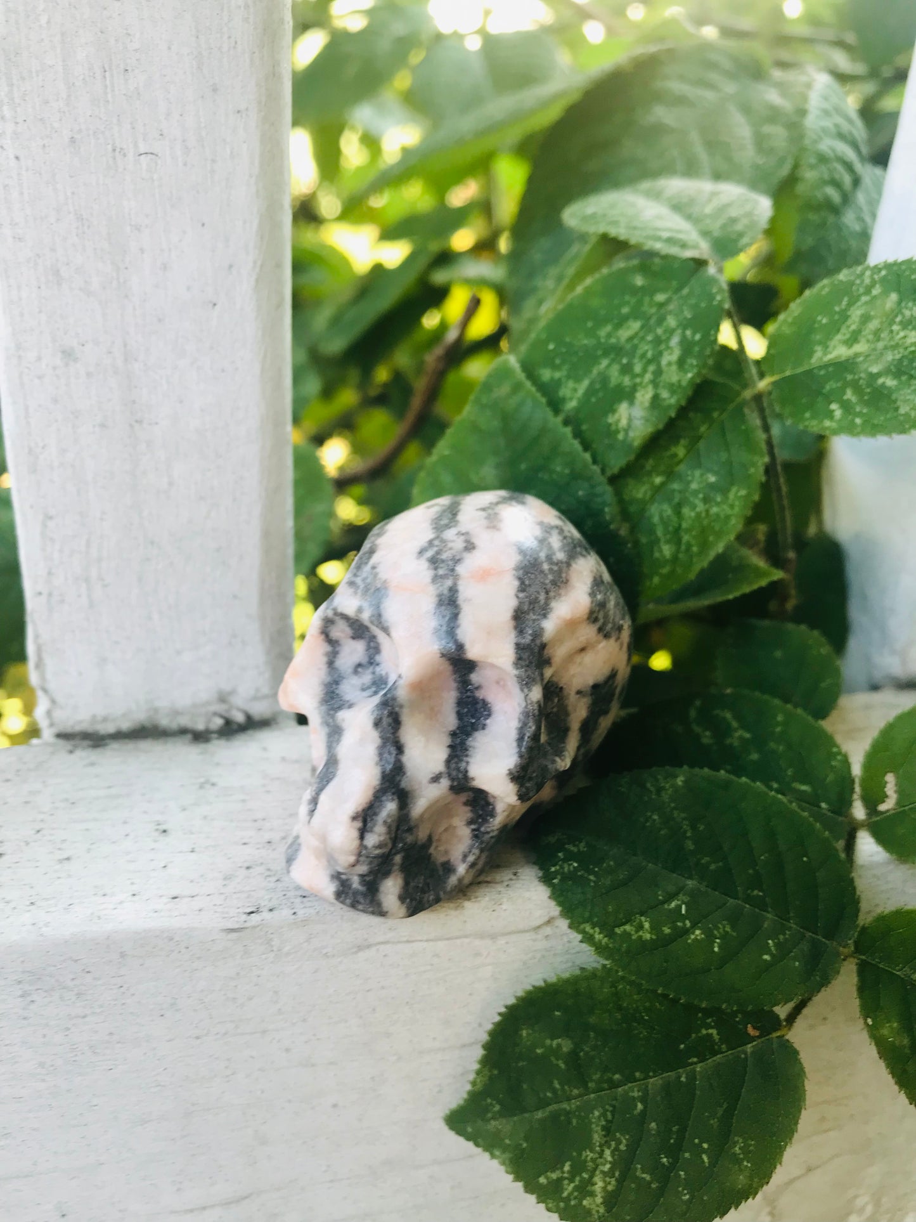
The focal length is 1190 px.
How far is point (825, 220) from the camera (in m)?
0.178
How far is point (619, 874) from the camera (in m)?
0.139
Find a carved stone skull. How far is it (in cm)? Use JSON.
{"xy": [449, 694], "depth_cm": 13.2}
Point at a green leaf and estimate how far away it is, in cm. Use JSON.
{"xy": [701, 886], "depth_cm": 13.8}
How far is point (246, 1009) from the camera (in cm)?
13.8
